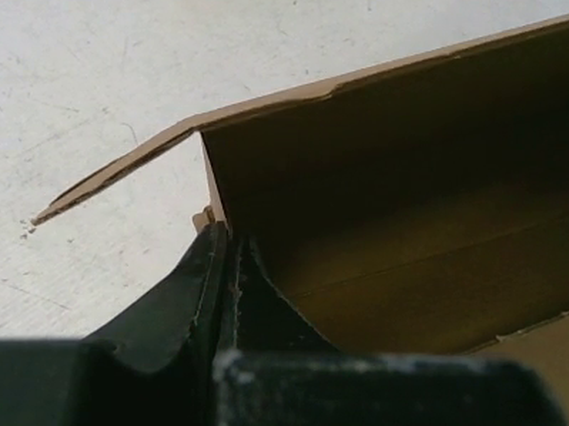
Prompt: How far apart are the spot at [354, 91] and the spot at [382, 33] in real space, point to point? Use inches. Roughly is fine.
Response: 8 in

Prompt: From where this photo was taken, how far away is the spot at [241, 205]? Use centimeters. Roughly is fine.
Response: It's about 23 cm away.

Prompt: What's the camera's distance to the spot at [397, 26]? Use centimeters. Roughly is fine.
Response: 34 cm or so.

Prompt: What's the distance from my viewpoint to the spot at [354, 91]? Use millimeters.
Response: Roughly 144 mm from the viewpoint.

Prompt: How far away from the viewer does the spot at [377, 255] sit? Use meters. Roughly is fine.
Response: 0.24 m from the camera.

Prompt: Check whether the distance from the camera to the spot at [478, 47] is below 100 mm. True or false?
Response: False

